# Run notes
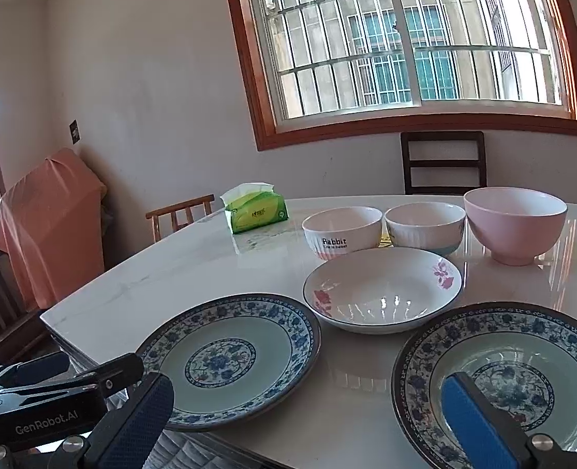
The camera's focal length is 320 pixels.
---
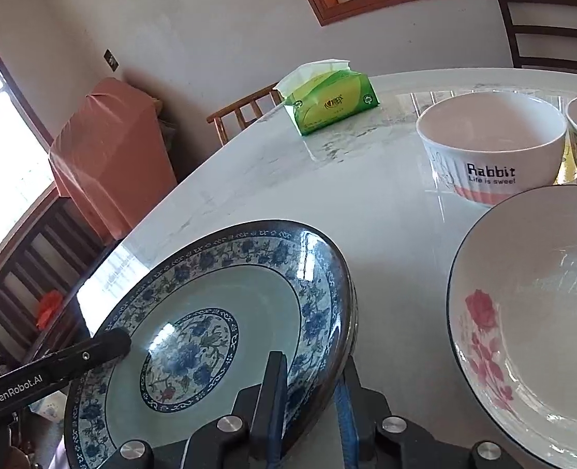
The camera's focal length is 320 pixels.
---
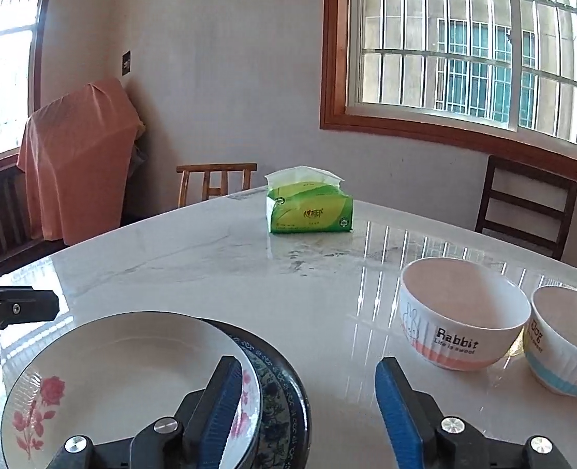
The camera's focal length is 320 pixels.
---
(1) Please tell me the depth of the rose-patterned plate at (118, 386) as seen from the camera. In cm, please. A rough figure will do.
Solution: 19
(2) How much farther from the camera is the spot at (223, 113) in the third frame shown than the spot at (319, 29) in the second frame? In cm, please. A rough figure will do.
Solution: 51
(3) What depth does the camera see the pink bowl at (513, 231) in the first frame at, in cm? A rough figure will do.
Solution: 30
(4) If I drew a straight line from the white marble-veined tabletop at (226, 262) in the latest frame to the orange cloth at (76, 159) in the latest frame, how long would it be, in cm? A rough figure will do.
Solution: 191
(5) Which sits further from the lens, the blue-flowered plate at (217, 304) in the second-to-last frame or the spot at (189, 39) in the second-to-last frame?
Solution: spot at (189, 39) in the second-to-last frame
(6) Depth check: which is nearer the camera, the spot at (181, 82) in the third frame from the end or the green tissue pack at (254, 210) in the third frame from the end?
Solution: green tissue pack at (254, 210) in the third frame from the end
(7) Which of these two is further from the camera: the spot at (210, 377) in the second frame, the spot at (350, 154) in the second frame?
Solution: spot at (350, 154) in the second frame
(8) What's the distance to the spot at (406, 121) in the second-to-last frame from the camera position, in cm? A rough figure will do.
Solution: 38
